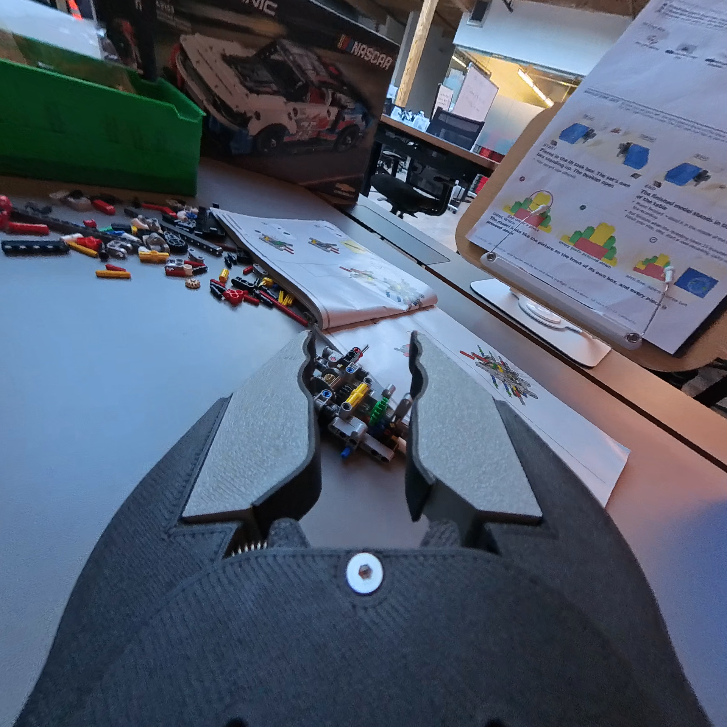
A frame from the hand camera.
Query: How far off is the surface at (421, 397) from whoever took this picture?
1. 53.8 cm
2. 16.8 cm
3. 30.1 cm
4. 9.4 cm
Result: 4.
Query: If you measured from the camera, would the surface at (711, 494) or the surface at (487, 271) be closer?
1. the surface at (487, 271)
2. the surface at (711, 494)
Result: 2.
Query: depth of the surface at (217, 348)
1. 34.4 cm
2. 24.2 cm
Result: 2.
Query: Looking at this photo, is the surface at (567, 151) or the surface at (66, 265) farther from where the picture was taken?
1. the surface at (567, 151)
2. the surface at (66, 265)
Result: 1.
